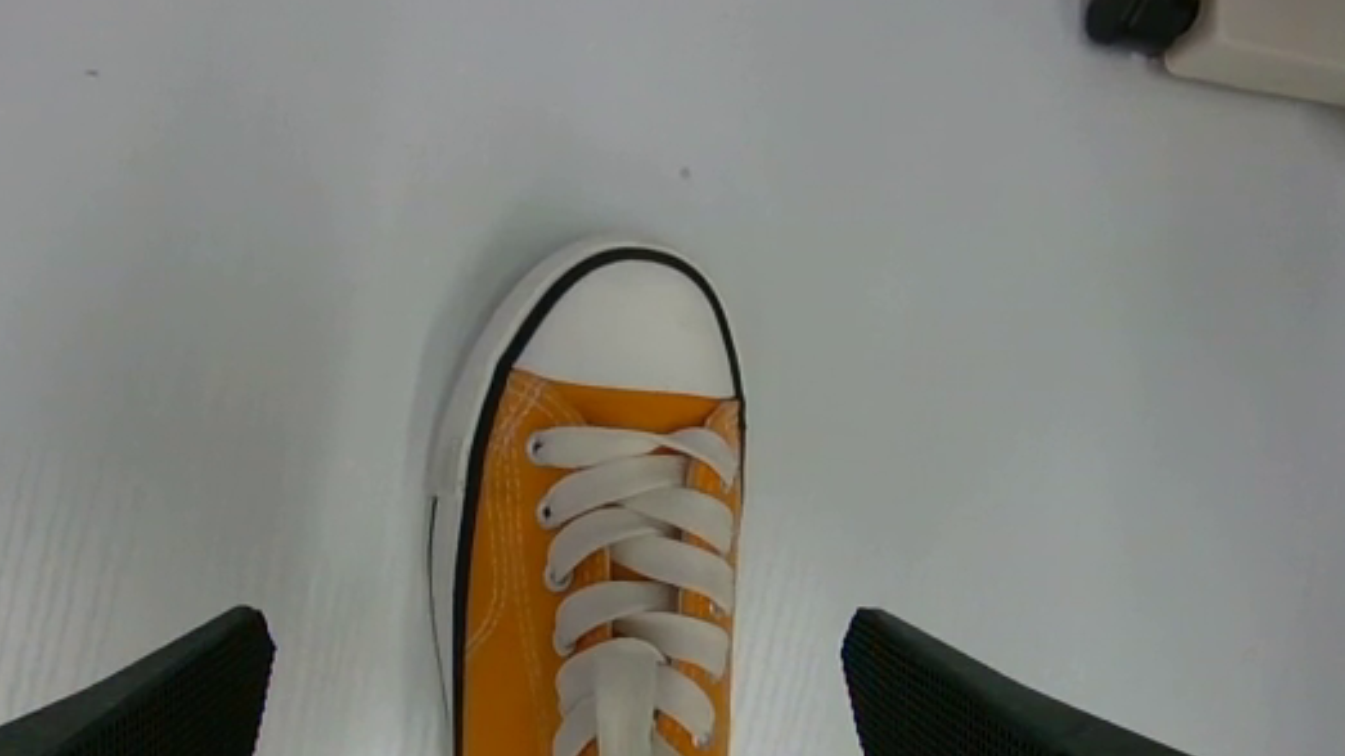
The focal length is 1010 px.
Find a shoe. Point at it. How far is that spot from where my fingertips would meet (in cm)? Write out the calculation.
Where the fingertips would meet: pixel (555, 643), depth ≈ 14.9 cm
Shoe: pixel (590, 430), depth ≈ 26.2 cm
Ahead = object depth - fingertip depth = 26.2 - 14.9 = 11.3 cm
Right of the fingertips ≈ 0.6 cm
Down from the fingertips ≈ -4.1 cm
Straight-line distance = √(ahead² + right² + down²) = √(11.3² + 0.6² + (-4.1)²) = 12.0 cm
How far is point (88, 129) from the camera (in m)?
0.278
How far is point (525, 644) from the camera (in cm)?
26.5
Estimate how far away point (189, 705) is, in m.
0.123
